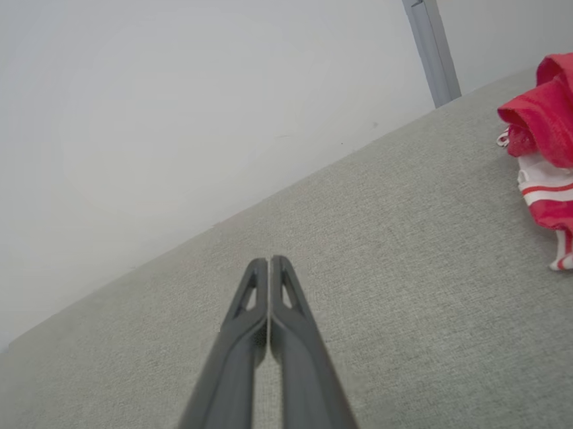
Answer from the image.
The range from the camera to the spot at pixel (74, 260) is 65.9 centimetres.
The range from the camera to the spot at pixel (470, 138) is 32.2 centimetres.
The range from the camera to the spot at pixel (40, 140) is 53.2 centimetres.
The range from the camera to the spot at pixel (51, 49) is 46.8 centimetres.
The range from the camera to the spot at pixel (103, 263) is 67.0 centimetres.
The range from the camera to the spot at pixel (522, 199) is 23.4 centimetres.
